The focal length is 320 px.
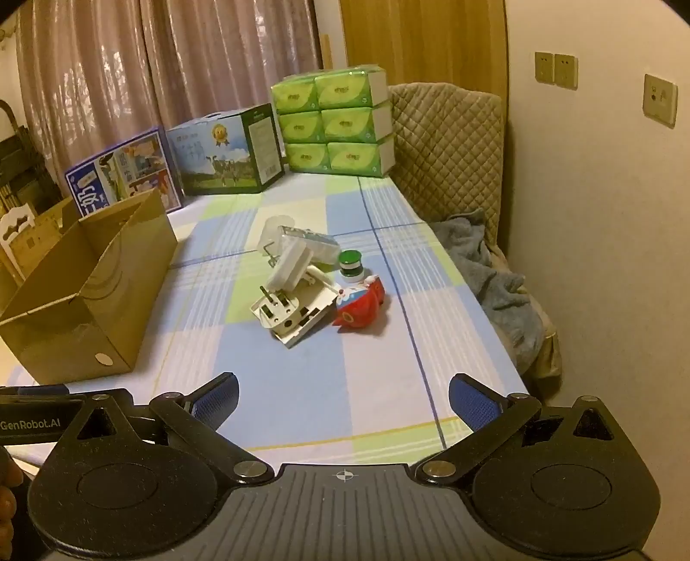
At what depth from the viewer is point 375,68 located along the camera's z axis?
56.5 centimetres

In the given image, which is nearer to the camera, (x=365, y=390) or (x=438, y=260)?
(x=365, y=390)

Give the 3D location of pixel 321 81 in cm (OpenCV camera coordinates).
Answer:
(-4.9, -47.6, 59.6)

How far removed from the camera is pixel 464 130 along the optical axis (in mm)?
794

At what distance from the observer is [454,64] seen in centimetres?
71.8

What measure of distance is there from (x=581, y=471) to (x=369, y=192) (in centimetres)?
66.0

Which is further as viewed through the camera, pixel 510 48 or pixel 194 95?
pixel 194 95

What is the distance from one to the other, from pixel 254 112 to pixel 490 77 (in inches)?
27.92

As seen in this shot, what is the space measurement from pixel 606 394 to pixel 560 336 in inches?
9.59

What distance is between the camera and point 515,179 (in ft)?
2.920

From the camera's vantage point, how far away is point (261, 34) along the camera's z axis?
3.779ft

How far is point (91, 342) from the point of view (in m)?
0.301

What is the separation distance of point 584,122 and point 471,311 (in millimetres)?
625

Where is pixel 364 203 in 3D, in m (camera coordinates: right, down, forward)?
(0.042, -0.186, 0.617)

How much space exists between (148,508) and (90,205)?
878 millimetres

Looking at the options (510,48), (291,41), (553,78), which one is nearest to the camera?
(553,78)

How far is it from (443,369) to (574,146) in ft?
2.337

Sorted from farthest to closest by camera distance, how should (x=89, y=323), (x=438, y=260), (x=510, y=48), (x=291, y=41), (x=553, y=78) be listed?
(x=291, y=41), (x=510, y=48), (x=553, y=78), (x=438, y=260), (x=89, y=323)

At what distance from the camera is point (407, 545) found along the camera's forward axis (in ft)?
0.125

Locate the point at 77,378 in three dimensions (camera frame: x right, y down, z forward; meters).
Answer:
(-0.376, 0.114, 0.332)

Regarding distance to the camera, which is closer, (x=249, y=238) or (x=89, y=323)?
(x=89, y=323)

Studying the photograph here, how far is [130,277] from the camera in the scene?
0.381 metres

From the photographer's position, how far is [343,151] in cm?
69.1
